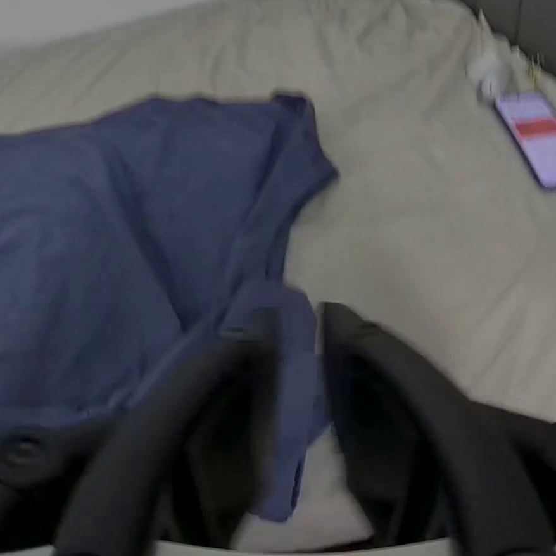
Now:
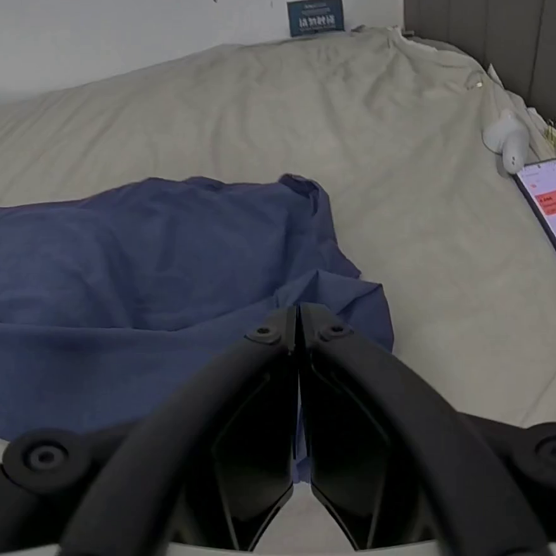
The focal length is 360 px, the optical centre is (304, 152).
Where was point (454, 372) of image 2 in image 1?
[422, 262]
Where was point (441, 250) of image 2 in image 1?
[417, 159]
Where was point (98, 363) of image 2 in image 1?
[92, 251]
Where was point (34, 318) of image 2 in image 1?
[36, 220]
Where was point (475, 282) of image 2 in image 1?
[447, 188]
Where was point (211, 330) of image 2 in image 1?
[198, 218]
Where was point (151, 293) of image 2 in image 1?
[147, 191]
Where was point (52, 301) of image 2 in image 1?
[54, 204]
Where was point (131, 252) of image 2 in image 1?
[131, 159]
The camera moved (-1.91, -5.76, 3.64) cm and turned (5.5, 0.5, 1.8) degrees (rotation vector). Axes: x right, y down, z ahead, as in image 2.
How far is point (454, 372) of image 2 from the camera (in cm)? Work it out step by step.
In image 1: (422, 262)
Lens distortion: too large to triangulate
Estimated depth: about 23.2 cm
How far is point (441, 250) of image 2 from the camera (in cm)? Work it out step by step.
In image 1: (417, 159)
Lens distortion: too large to triangulate
Estimated depth: about 33.3 cm
